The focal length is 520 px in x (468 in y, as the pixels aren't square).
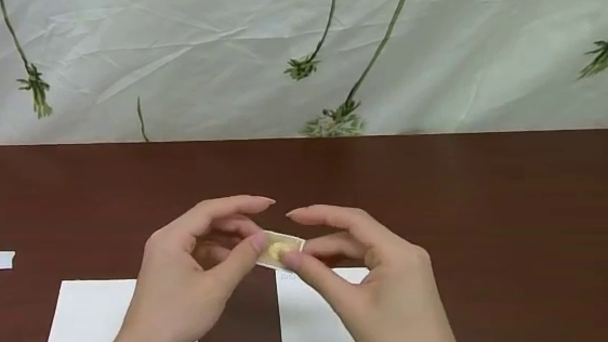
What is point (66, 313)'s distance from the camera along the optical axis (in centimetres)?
47.7

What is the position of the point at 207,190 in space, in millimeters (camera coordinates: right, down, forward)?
(-126, 29, 677)

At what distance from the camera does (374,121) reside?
0.687 metres

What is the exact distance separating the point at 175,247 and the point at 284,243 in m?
0.079

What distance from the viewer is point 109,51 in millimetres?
517

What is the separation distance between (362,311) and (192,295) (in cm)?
10.1

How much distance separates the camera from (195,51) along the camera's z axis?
0.523 m

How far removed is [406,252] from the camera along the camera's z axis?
1.067 ft

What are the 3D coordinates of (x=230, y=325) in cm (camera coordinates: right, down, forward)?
(-6.9, 16.4, 49.2)

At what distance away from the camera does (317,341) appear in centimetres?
49.0

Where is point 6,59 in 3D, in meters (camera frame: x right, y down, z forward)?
(-0.322, -0.137, 0.523)

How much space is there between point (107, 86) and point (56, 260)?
8.74 inches

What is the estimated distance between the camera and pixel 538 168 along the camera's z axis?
74.6 centimetres

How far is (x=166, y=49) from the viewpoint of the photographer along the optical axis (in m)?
0.516

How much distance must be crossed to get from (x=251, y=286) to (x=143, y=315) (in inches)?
9.44

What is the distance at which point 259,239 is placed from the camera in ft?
1.131
